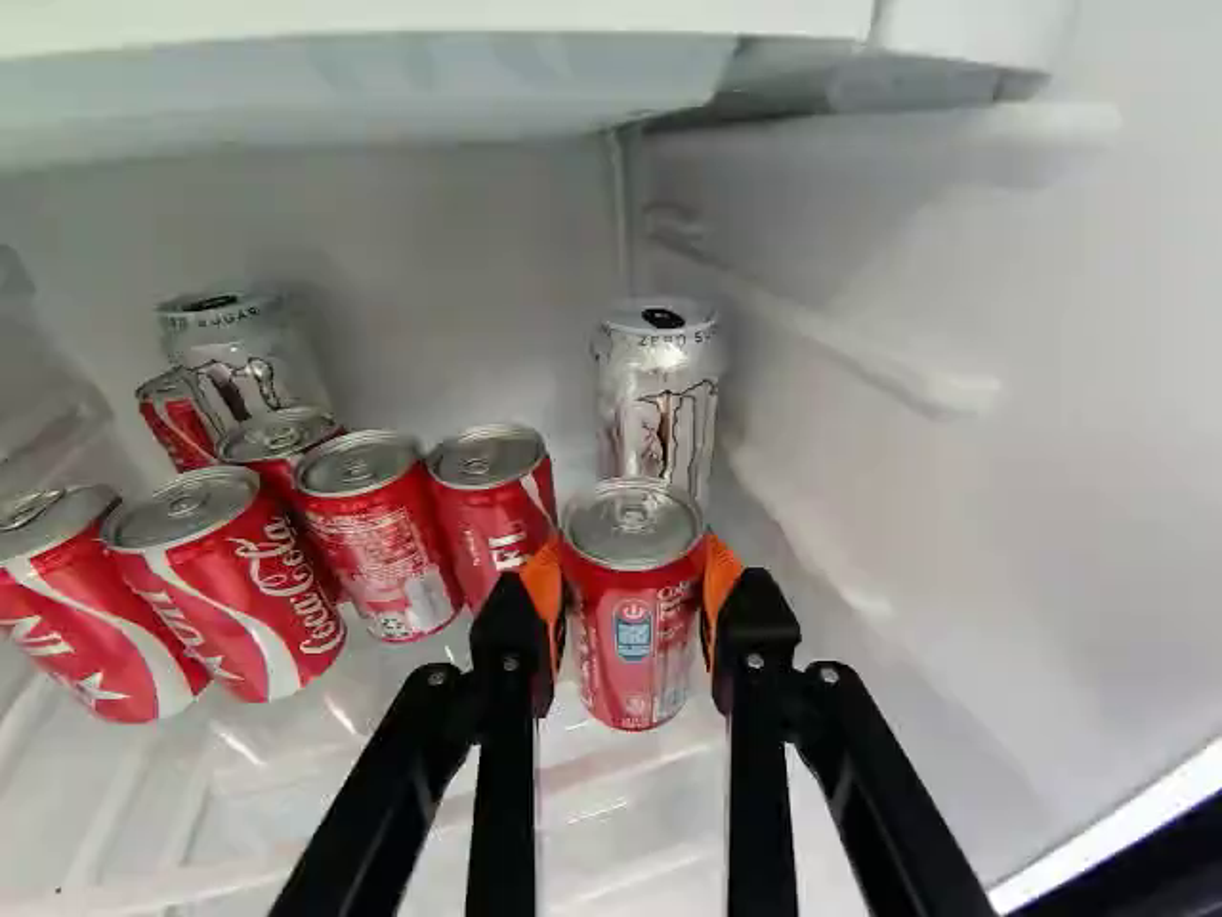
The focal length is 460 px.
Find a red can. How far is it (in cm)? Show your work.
Position in the image: (491, 507)
Opposite edges: (443, 529), (554, 495)
Apparent span = sqrt((554 - 443)**2 + (529 - 495)**2) = 116 px
Actual span ~ 5.2 cm
Depth = focal length * actual span / apparent span = 460 * 5.2 / 116 = 20.6 cm
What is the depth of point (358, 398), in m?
0.346
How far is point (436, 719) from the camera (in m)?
0.114
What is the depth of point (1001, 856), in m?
0.140
